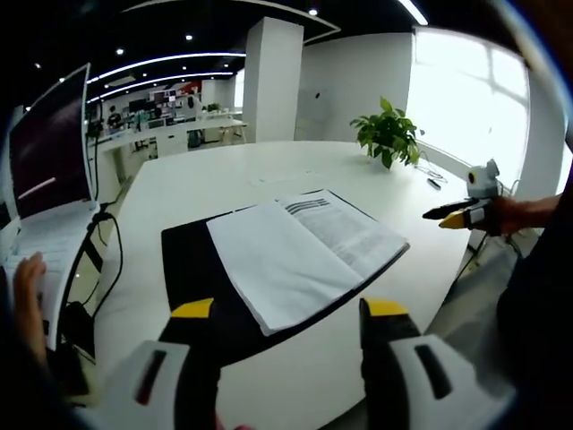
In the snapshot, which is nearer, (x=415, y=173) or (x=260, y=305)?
(x=260, y=305)

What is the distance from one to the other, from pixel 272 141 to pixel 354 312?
3.041 m

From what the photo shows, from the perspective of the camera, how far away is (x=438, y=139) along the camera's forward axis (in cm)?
169.1

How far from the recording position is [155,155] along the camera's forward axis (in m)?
3.447

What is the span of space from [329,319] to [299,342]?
0.057 metres

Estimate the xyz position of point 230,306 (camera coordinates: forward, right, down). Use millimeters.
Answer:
(242, -85, 133)

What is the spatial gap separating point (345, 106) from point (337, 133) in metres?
0.514

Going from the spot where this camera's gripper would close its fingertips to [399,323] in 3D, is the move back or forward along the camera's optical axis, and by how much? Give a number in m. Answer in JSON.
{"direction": "back", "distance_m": 0.046}

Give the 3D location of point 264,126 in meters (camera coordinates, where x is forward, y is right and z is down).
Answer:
(2.730, -0.382, -1.390)

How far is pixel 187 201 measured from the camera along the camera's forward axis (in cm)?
47.9

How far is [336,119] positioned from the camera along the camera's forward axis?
2.854 m

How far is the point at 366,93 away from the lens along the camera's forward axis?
2251 mm

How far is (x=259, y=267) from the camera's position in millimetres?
309

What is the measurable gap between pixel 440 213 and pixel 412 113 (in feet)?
8.077

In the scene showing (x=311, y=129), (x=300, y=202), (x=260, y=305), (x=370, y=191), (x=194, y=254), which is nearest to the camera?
(x=260, y=305)

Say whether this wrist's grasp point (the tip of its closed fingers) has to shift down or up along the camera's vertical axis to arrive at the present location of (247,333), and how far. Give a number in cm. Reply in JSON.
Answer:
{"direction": "down", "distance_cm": 9.9}

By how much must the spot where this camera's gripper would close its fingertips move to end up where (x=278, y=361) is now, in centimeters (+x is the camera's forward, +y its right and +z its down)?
(6.7, -1.6, 12.3)

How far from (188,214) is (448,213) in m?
0.587

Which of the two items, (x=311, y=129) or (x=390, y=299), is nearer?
(x=390, y=299)

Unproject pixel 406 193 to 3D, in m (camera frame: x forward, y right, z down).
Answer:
(0.662, 0.479, -0.090)

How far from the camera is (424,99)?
5.318 ft

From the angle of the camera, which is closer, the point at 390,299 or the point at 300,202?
the point at 390,299

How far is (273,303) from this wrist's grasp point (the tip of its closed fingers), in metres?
0.157

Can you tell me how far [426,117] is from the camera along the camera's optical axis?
171.1 centimetres

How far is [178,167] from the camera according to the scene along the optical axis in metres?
0.704

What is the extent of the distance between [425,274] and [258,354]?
1.164 ft

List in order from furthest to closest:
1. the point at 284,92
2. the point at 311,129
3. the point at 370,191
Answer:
1. the point at 311,129
2. the point at 284,92
3. the point at 370,191
